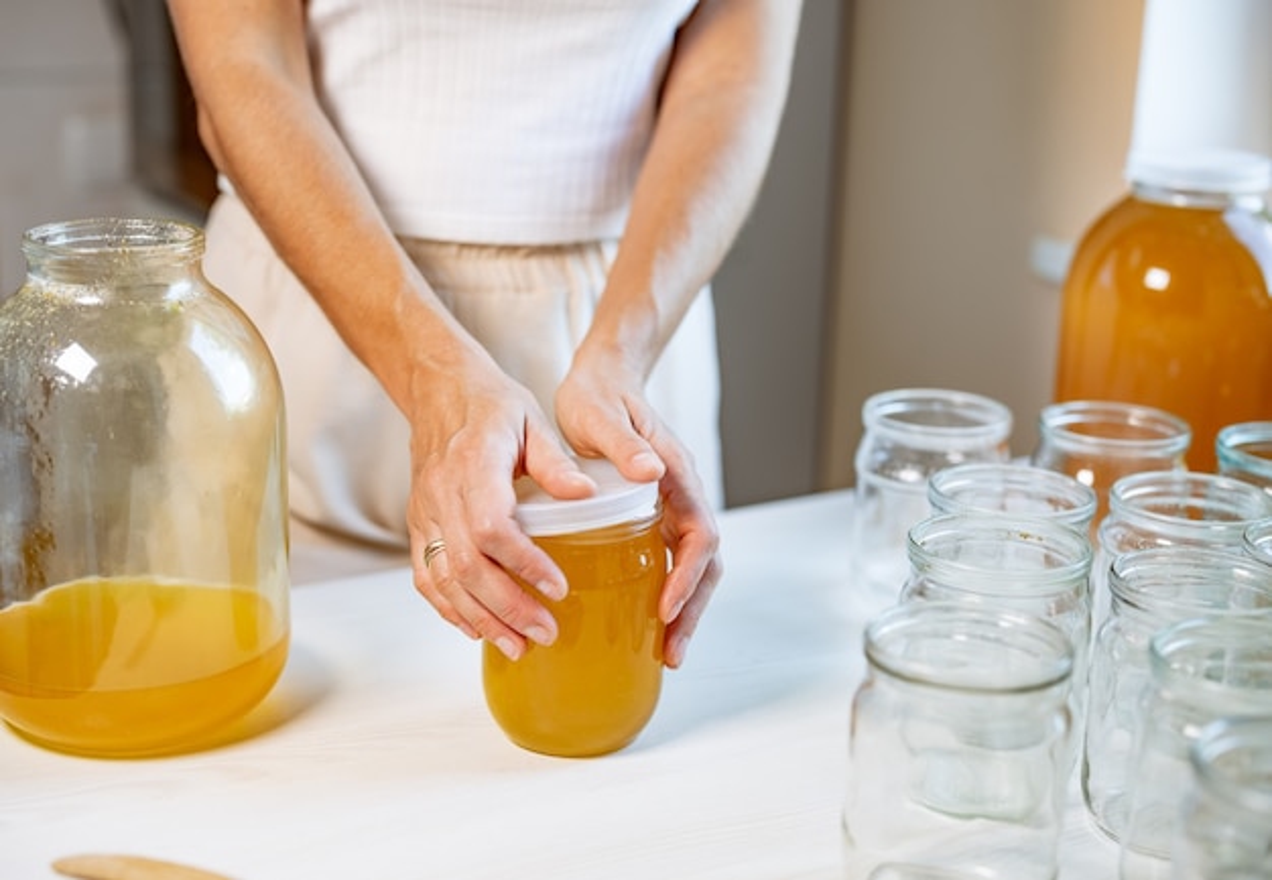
How long would a straight line from the white plastic lid at column 590, row 509 to the empty glass jar at column 909, row 468 be (cm)? Reply in plain English.
Answer:
It's about 42 centimeters.
The glass jar of honey at column 588, row 622 and the empty glass jar at column 909, row 468: which one is nearer to the camera? Reply in plain English.
Answer:
Should be the glass jar of honey.
I'm curious how long the white plastic lid at column 590, row 509 is. Measure in cm. Reply in plain English.
Answer:
7 centimeters, roughly.
To pick up the empty glass jar at column 909, row 468, how wide is it across (cm)? Reply in plain English.
Answer:
My estimate is 9 centimeters.
Does the glass jar of honey at column 588, row 622 measure less than 12 centimeters from side to side?
Answer:
Yes
Distance of the white plastic lid at column 590, row 509 from the lens (cm)? Reply in plain English.
Answer:
That's 129 centimeters.
